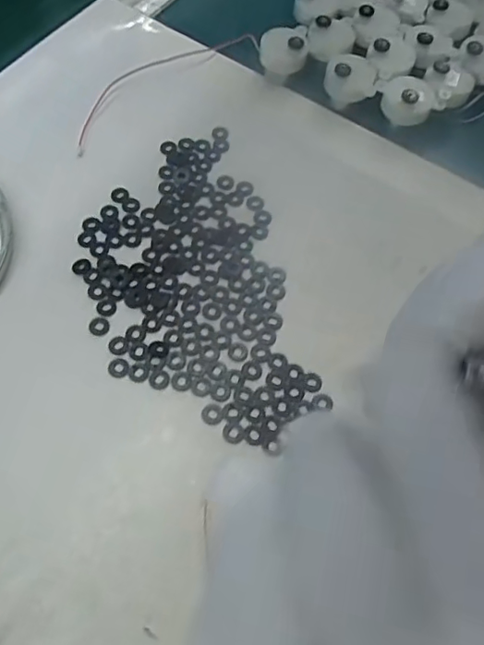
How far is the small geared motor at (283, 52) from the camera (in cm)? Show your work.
Endpoints: (281, 27), (281, 84)
Real span ≈ 3.9 cm
Span in the image = 84 - 27 = 57 px
Focal length ≈ 570 px
Distance = focal length · real span / span in the image = 570 · 3.9 / 57 = 39.0 cm
